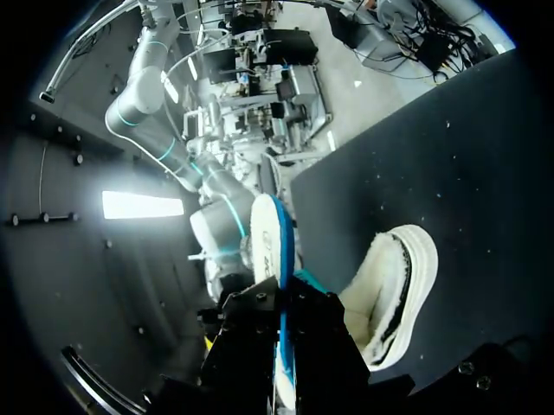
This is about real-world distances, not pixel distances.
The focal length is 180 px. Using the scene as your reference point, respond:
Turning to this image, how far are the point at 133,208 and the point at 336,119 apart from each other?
7.936 ft

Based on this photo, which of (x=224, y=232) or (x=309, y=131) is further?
(x=309, y=131)

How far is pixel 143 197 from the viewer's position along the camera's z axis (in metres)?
1.842

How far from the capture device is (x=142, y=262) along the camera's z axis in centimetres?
235.3

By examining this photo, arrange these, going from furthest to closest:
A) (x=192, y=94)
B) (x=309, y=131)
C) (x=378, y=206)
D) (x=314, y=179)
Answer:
(x=192, y=94) → (x=309, y=131) → (x=314, y=179) → (x=378, y=206)

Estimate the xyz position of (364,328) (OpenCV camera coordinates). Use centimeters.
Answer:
(12.9, 18.1, 22.4)

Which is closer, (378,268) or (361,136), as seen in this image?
(378,268)

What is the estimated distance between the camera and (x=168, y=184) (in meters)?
3.552

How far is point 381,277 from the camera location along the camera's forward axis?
8.32 inches

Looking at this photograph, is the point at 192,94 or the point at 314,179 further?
the point at 192,94

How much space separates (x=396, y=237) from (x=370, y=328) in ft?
0.604

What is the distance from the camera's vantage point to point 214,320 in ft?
0.670

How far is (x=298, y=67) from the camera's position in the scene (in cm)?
152.3

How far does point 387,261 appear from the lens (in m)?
0.190

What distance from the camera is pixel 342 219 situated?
356 millimetres

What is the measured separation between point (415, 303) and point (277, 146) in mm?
3511

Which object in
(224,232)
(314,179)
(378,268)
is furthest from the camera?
(314,179)

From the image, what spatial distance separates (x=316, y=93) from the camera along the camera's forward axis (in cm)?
157.2

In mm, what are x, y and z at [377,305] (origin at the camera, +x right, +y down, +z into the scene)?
(150, 146, 232)

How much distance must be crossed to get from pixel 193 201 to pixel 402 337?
203.14 inches

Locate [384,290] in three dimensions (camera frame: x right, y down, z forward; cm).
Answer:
(14.8, 11.3, 21.7)

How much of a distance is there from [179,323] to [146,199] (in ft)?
8.875

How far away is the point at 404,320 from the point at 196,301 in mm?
4856
